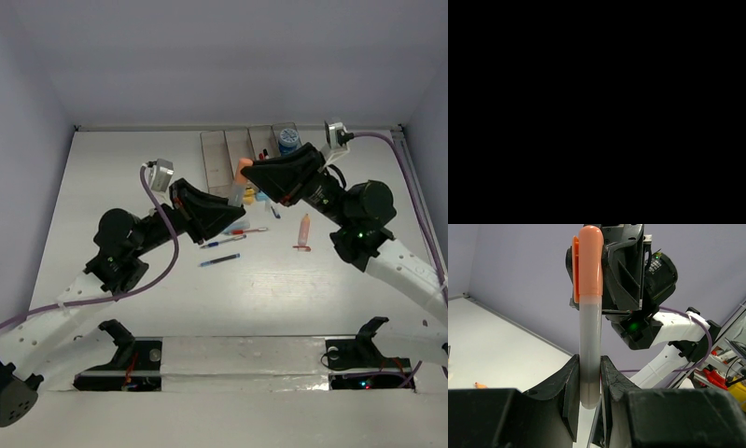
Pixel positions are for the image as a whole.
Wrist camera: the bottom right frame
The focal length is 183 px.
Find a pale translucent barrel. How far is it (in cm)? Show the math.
Position in the image: (590, 340)
Edges: (580, 352), (600, 352)
Size in pixels = 600 - 580 = 20 px
Real size ≈ 1.4 cm
Depth = focal length · real size / size in pixels = 183 · 1.4 / 20 = 12.8 cm
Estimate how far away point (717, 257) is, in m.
0.611
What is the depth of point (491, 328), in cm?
70.2
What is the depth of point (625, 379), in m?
0.090
